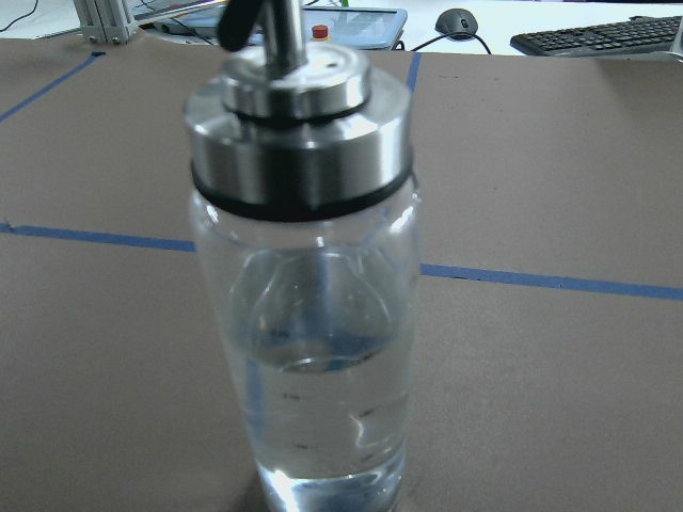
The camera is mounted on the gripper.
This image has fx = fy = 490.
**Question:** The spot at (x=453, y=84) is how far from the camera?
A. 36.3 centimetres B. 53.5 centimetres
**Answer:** B

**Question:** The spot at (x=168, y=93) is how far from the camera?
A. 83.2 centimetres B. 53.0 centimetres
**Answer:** B

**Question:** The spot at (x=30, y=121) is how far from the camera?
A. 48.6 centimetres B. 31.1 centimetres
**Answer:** A

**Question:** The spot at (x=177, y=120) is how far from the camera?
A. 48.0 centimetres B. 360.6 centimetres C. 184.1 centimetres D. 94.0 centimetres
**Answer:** A

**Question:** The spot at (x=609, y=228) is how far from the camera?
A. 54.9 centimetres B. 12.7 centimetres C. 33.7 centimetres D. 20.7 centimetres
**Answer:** C

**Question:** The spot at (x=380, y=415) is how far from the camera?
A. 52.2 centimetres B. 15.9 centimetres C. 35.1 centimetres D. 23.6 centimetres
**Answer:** B

